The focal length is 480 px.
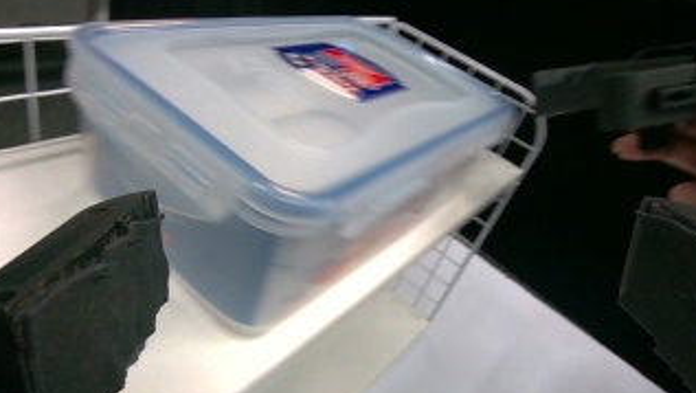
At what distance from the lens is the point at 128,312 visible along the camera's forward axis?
0.258 feet

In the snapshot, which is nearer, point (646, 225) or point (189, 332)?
point (646, 225)

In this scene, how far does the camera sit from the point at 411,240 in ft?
0.842

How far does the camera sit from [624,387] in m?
0.509

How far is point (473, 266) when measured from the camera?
0.590 m

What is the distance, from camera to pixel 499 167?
362mm

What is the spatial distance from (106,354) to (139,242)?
1.9 cm

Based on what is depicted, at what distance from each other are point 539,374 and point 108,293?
50.0 cm

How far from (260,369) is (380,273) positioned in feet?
0.257

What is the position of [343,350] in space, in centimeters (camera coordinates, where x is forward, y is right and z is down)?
(41.2, -0.4, 13.3)

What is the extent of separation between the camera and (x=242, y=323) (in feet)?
0.592

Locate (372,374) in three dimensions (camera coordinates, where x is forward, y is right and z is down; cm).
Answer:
(40.2, 2.0, 15.0)

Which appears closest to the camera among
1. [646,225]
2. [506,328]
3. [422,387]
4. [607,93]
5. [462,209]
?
[646,225]

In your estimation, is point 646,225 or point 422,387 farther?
point 422,387

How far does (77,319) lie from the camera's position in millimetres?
65

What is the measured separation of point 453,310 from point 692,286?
0.459 meters

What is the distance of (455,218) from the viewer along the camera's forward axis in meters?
0.287

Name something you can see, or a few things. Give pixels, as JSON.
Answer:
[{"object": "box", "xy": [290, 152]}]
